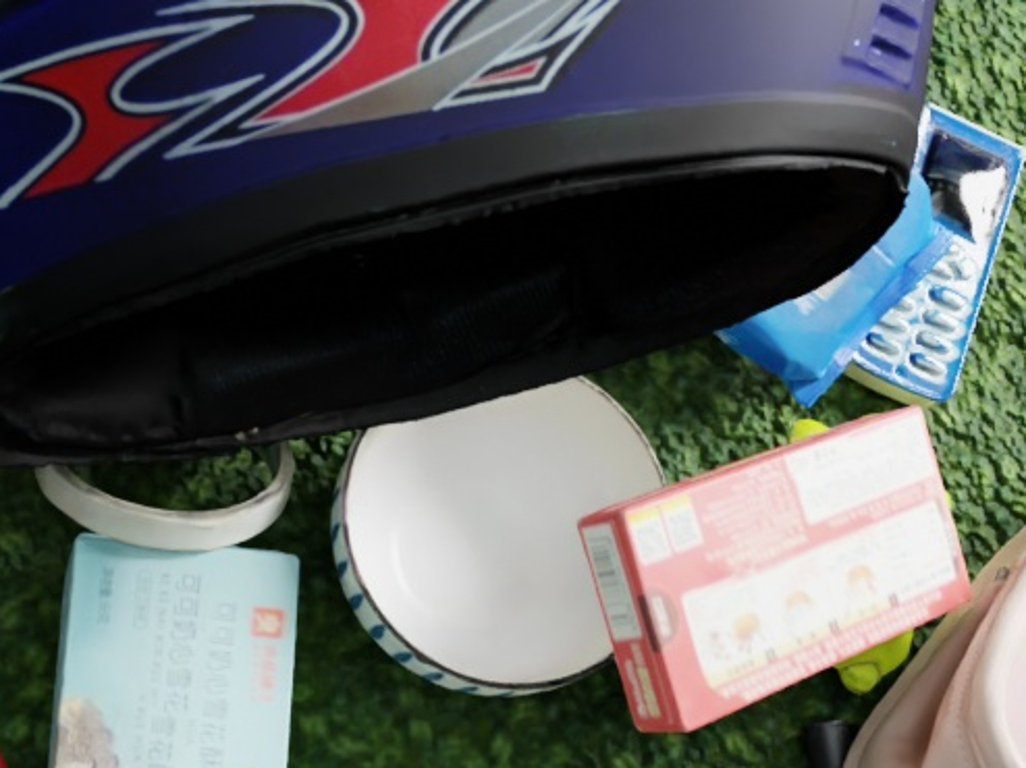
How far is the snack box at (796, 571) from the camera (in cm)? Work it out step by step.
Edges: (607, 631), (951, 511)
True size: about 12.5 cm
Size in pixels = sqrt((951 - 607)^2 + (631 - 511)^2) = 364 px
Focal length: about 1910 px
Depth = focal length * true size / size in pixels = 1910 * 12.5 / 364 = 65.6 cm
